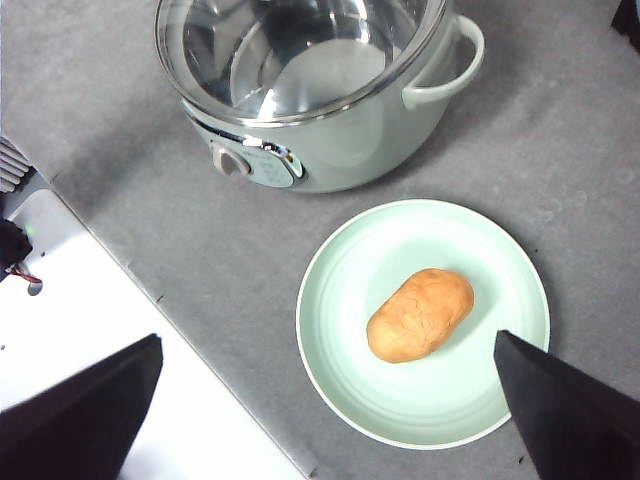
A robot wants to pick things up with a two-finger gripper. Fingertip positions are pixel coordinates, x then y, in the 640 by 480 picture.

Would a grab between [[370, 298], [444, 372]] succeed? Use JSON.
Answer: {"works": true}

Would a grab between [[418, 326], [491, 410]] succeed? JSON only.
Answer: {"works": false, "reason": "finger_hits_object"}

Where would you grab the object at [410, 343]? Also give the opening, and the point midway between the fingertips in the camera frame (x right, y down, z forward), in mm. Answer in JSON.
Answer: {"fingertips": [[388, 287], [455, 354]], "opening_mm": 73, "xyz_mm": [73, 64, 360]}

